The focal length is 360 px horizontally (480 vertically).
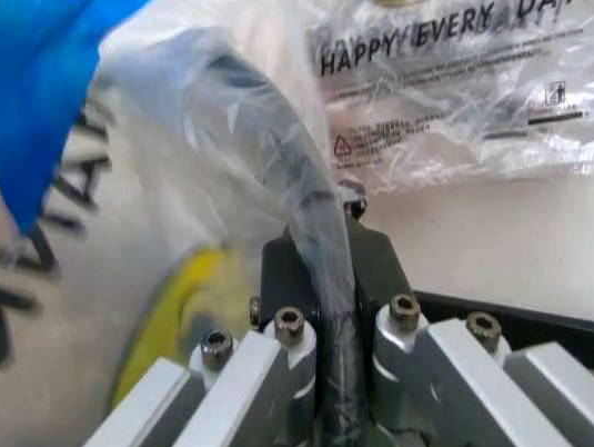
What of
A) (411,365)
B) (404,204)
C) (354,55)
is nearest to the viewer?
(411,365)

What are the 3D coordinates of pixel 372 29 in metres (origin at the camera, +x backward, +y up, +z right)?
(-0.324, 0.129, 0.067)

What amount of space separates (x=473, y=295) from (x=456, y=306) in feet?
0.068

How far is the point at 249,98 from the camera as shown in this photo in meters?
0.121

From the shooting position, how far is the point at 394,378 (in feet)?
0.296

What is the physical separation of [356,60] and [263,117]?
0.783 ft

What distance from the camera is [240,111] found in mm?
123

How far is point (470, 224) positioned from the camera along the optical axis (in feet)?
1.280

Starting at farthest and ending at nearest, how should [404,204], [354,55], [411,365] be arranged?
[404,204] → [354,55] → [411,365]

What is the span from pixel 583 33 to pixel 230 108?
1.020ft

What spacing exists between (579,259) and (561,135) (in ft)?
0.367

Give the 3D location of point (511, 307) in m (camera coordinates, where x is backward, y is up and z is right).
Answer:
(-0.414, -0.071, 0.240)

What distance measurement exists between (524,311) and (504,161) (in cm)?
14.9

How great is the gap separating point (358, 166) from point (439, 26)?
11.5cm

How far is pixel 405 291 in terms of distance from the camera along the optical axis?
99mm

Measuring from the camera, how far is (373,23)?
1.059 feet

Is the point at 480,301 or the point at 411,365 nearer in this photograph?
the point at 411,365

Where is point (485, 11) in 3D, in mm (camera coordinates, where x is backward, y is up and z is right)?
(-308, 133, 157)

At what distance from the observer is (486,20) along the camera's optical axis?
31.0 cm

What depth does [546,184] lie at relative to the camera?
1.147 feet

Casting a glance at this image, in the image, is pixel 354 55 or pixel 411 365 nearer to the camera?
pixel 411 365

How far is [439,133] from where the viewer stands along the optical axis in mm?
341

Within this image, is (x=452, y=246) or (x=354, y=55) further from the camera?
(x=452, y=246)
